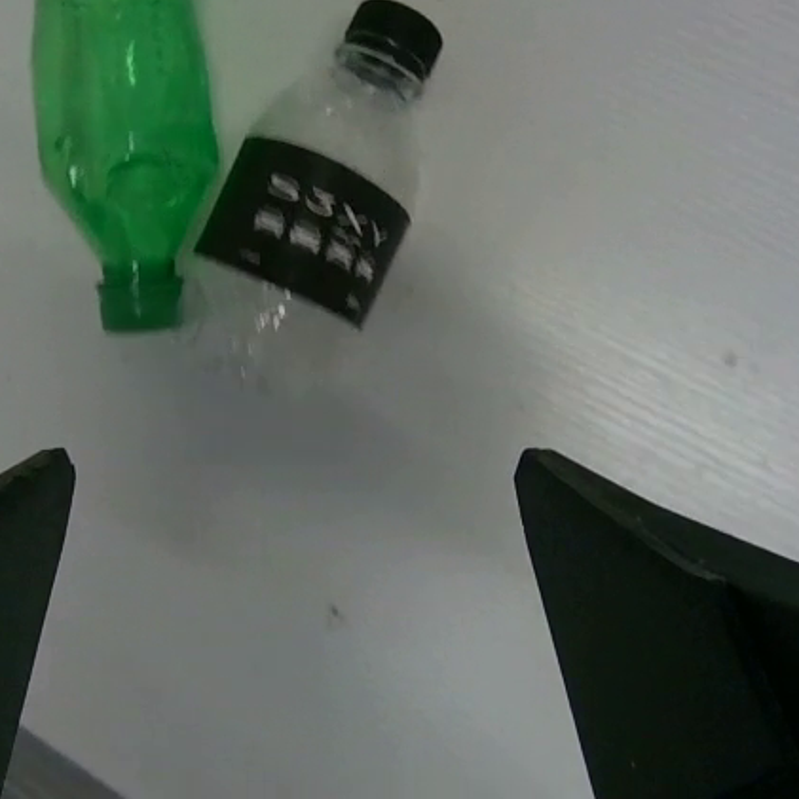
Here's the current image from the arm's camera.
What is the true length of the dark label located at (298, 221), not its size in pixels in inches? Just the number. 2.3
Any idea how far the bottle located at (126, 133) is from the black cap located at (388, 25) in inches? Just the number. 3.7
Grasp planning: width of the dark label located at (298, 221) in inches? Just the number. 1.6
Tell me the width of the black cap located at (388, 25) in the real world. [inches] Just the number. 0.7
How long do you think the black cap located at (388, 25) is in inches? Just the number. 1.2
